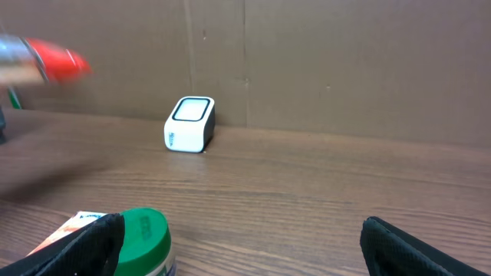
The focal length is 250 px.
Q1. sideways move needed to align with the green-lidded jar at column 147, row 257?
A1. left: 0.081 m

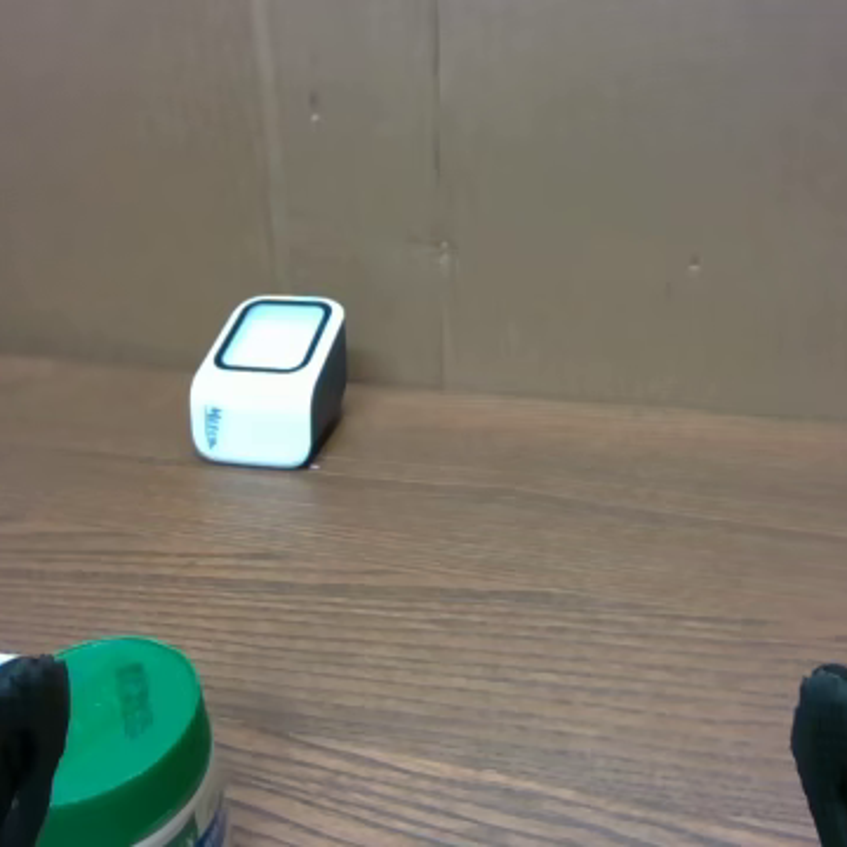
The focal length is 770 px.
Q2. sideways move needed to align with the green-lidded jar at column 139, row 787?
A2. left: 0.081 m

